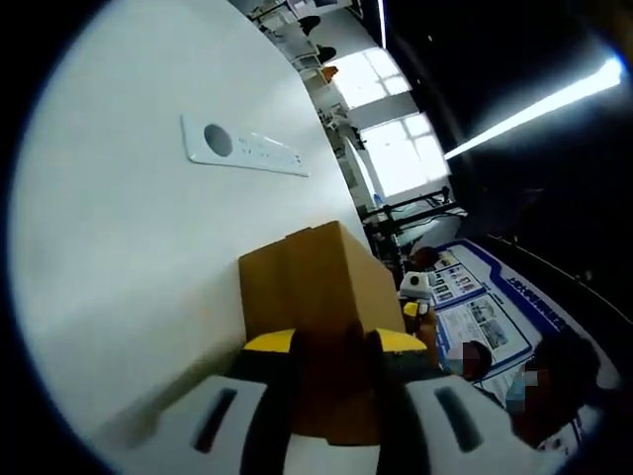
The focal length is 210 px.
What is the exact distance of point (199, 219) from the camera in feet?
0.33

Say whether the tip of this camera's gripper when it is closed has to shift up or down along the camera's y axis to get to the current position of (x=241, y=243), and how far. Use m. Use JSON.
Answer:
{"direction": "up", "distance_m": 0.049}

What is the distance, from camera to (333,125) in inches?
158.57

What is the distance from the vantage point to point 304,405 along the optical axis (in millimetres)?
90

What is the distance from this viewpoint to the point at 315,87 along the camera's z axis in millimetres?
3603

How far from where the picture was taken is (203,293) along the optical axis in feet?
0.29

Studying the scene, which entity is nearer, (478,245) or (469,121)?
(469,121)

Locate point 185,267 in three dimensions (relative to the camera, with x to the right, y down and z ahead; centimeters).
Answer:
(-7.2, 1.3, 8.4)

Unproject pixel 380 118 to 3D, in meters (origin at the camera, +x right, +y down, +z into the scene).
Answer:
(1.136, -2.849, 4.129)

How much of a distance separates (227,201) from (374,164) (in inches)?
188.82

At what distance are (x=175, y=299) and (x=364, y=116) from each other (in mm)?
5100

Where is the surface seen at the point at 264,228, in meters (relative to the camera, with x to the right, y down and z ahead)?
(-0.052, -0.010, 0.156)

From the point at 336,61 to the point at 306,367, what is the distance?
584.2 centimetres

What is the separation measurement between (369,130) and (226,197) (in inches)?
194.71

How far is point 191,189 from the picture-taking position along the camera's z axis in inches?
3.85

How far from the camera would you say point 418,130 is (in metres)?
4.09

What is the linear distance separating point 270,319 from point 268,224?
82 millimetres

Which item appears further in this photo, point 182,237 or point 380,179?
point 380,179

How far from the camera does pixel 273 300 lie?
0.352 ft

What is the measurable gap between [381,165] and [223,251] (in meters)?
4.83

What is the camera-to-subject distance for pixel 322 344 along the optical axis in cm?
9.8

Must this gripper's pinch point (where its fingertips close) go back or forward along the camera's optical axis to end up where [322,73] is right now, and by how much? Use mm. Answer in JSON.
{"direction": "forward", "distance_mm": 3202}

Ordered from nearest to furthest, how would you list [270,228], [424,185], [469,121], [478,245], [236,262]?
[236,262] < [270,228] < [469,121] < [478,245] < [424,185]

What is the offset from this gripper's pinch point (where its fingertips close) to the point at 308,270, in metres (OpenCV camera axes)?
(-0.010, -0.035, -0.014)

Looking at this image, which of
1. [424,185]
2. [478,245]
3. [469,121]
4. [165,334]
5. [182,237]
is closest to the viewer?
[165,334]

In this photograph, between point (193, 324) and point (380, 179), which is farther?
point (380, 179)

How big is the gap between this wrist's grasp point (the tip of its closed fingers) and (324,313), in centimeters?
2.6
